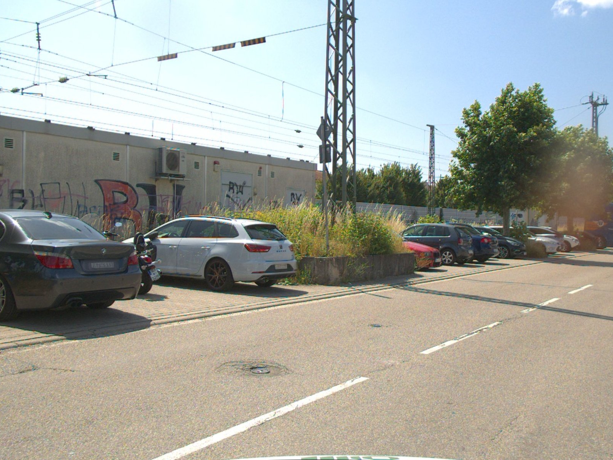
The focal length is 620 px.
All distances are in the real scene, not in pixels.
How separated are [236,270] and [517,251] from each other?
67.4ft

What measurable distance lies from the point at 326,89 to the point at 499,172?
16699 mm

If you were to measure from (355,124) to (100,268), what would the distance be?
33.4 feet

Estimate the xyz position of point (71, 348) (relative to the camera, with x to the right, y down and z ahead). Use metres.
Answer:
(-2.72, 1.30, 7.21)

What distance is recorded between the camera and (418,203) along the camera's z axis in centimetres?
7763

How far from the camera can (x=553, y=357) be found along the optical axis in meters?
7.55

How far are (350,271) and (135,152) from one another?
7.33 metres

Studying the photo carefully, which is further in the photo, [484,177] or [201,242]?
[484,177]

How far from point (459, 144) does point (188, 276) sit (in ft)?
73.9

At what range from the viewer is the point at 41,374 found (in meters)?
6.04

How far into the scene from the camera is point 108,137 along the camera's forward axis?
17.0 meters

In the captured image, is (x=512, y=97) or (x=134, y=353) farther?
(x=512, y=97)

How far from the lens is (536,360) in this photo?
7.38 m

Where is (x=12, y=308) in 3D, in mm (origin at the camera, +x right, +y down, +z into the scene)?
(-3771, 961, 7996)

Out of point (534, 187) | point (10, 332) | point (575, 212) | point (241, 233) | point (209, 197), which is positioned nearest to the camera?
point (10, 332)

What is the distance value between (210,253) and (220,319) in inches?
128

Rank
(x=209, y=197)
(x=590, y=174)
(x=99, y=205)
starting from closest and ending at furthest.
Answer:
(x=99, y=205) < (x=209, y=197) < (x=590, y=174)

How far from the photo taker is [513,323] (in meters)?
10.0

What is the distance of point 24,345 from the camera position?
7039 mm

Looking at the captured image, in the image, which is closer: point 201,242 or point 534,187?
point 201,242

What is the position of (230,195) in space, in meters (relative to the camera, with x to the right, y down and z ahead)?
(-2.56, -1.10, 20.92)

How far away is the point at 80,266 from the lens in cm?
813

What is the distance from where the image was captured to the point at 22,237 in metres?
8.11
